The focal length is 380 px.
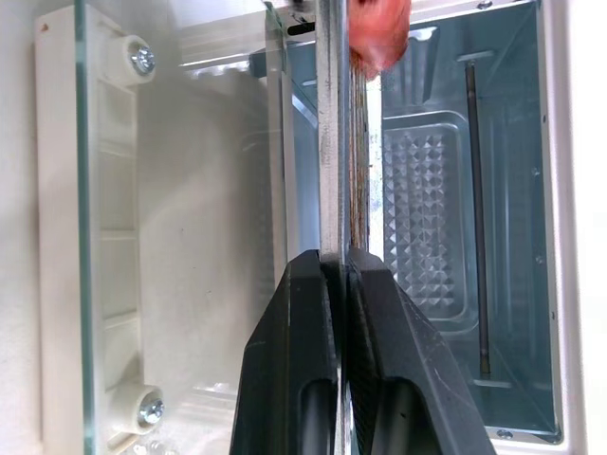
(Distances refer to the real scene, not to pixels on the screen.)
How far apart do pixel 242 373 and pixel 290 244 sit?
206 millimetres

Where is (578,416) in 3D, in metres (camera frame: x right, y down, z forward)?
(0.152, 0.104, 0.202)

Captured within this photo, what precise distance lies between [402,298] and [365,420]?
0.022 m

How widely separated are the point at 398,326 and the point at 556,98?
201 millimetres

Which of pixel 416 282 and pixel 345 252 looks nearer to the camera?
pixel 345 252

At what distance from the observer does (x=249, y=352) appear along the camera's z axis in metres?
0.063

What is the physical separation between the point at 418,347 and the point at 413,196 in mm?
401

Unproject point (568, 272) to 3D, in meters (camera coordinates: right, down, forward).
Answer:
(0.145, 0.024, 0.199)

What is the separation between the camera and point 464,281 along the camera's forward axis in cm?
41.4

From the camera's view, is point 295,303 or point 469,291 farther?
point 469,291

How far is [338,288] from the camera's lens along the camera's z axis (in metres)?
0.076

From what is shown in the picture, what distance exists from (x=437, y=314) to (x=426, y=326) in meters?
0.392

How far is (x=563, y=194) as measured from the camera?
0.198m

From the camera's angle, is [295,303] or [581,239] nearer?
[295,303]

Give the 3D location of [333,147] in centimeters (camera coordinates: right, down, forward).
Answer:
(0.7, -1.6, 7.5)

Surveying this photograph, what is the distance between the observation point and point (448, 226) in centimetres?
42.5

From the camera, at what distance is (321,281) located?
72 millimetres

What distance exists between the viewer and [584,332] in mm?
197

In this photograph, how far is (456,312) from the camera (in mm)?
415

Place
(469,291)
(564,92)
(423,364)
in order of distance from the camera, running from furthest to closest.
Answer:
(469,291), (564,92), (423,364)

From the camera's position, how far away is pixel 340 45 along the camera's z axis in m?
0.073

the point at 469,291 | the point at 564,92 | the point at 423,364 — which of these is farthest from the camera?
the point at 469,291
